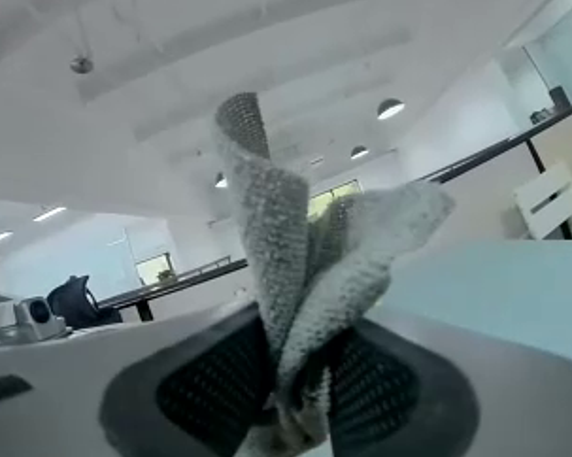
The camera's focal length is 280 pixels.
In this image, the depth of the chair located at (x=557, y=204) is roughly 0.91 m.
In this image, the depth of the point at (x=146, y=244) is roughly 5.48 m.
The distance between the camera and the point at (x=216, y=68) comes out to 3.65 m.
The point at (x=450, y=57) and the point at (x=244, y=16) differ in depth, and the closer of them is the point at (x=244, y=16).
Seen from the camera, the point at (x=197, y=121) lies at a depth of 4.69 m.
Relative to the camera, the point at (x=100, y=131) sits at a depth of 3.67 m.
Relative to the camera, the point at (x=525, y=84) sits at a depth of 3.72 m.
